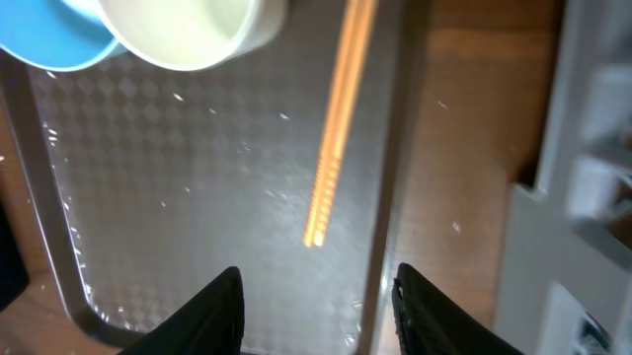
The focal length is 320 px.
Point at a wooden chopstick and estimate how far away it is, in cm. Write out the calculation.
Position in the image: (326, 169)
Edges: (326, 119), (350, 125)
Size in the image = sqrt((350 - 326)^2 + (125 - 119)^2) = 25 px
Real size ≈ 1.7 cm
Depth = focal length * real size / size in the image = 320 * 1.7 / 25 = 21.8 cm
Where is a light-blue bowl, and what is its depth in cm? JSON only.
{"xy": [51, 37], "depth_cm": 20.2}
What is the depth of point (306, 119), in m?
0.221
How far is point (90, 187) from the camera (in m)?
0.272
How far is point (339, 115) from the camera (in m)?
0.215
